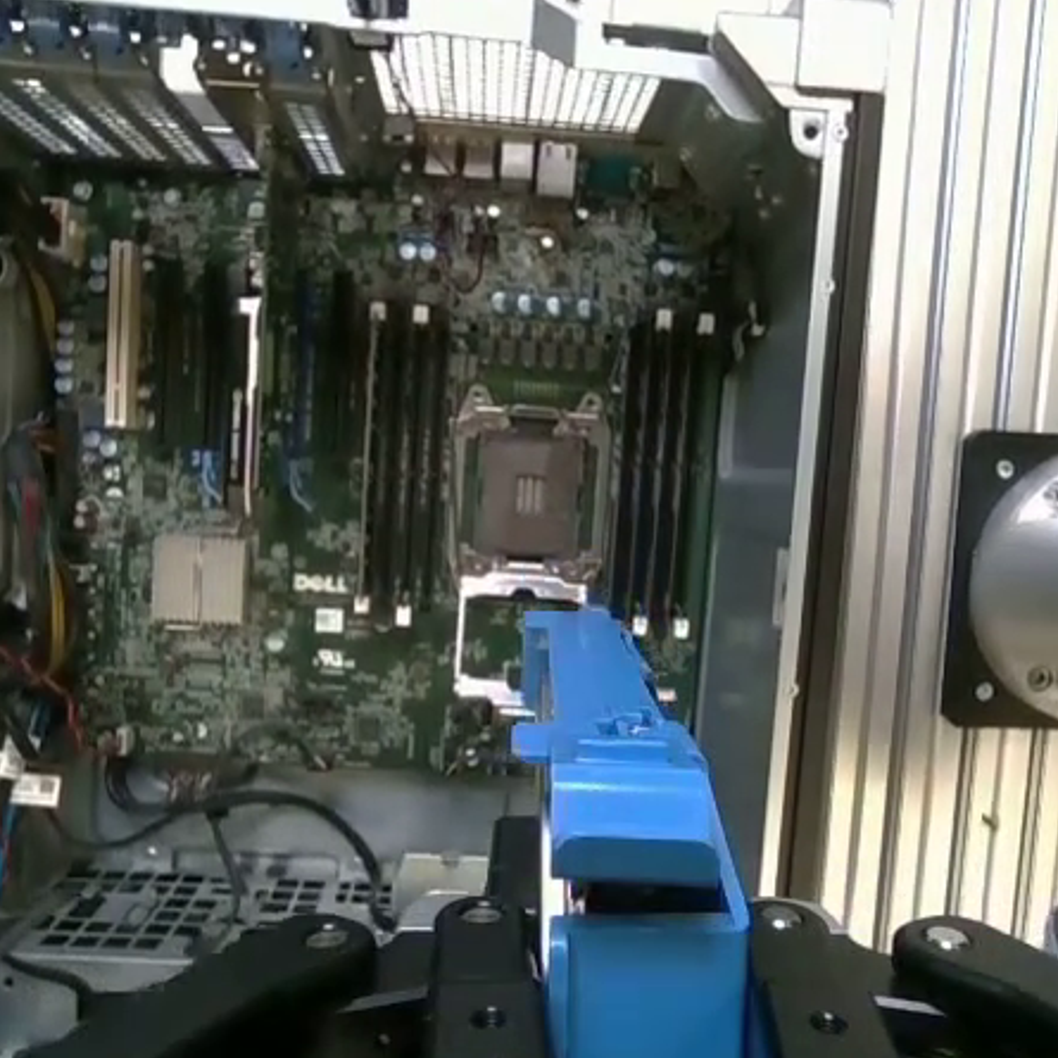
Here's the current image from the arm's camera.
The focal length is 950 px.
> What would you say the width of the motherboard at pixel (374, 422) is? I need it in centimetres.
30.7
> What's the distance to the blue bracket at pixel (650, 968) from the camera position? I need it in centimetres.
10.5
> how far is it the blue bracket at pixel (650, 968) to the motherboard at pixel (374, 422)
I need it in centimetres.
38.3
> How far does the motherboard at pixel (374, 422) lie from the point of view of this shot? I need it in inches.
18.1
